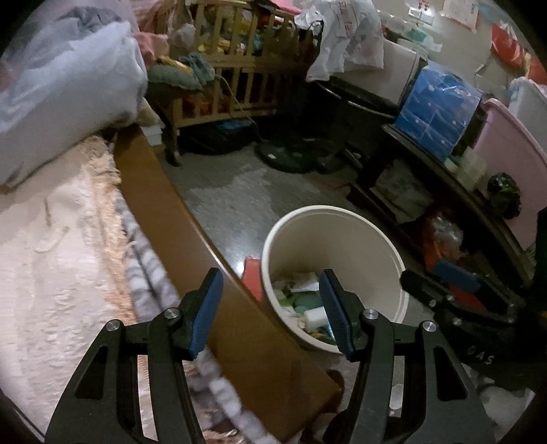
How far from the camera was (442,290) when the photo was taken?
10.4cm

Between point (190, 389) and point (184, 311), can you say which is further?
point (190, 389)

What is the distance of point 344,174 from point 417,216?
0.533 metres

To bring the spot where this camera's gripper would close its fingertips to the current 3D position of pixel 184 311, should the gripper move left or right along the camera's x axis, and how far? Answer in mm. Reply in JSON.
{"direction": "left", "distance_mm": 36}

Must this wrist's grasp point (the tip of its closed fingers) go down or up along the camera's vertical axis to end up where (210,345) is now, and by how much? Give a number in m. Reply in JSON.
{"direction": "down", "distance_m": 0.057}

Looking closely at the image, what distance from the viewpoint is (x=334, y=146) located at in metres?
1.168

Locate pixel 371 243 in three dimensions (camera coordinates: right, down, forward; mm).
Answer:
(201, 39, 388)

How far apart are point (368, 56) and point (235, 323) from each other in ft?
3.554

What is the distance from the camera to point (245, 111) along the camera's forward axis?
978 mm

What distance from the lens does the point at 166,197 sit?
225mm

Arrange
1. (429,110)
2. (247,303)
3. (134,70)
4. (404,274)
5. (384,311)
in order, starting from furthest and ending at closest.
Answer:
(429,110) → (384,311) → (134,70) → (247,303) → (404,274)

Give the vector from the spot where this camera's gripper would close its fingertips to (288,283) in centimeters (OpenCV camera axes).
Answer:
(4.0, 10.4, 34.2)

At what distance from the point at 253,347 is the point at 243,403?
0.048 meters

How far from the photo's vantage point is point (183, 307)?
0.266 ft

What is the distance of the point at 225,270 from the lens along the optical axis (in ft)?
0.602

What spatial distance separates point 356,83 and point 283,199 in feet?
2.356

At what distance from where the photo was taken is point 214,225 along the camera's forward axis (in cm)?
76.8

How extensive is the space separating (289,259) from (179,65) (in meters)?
0.521

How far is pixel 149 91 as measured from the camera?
293 millimetres

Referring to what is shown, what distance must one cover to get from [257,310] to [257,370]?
0.167ft

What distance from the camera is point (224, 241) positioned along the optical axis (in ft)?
2.397

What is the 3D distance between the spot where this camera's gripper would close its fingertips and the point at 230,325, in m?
0.058

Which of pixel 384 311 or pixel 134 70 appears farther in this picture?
pixel 384 311

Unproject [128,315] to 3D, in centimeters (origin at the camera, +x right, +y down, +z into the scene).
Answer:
(-10.6, 6.9, 12.0)

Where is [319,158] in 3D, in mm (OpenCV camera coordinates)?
(282, -376, 1152)

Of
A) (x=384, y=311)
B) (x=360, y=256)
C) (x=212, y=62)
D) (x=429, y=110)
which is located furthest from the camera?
(x=212, y=62)

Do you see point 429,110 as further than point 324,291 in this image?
Yes
